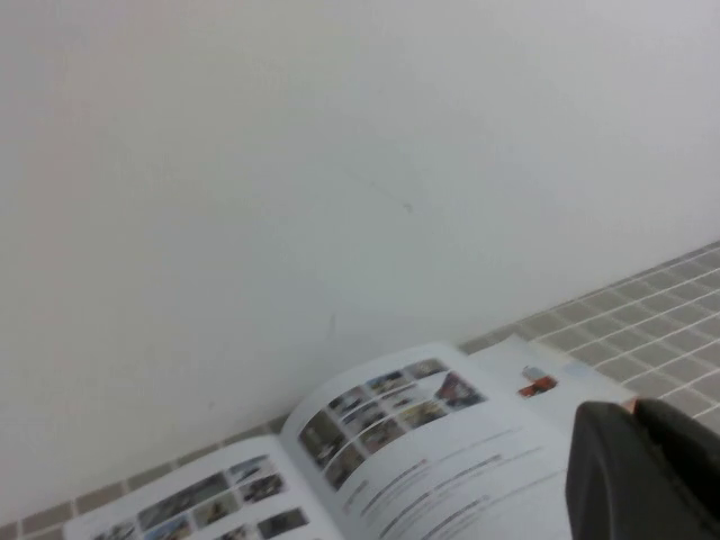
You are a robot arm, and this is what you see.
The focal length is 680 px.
[request] Give the depth of the book at <426, 449> relative to the camera. [cm] Just the number.
[reply] 57.3
[request] in the picture how much farther away the spot at pixel <584, 295> is than the spot at pixel <414, 120>
[cm] Just the number.
[reply] 23.2
[request] From the camera, how far is the spot at pixel <48, 191>, in cm? Just the number.
[reply] 51.1
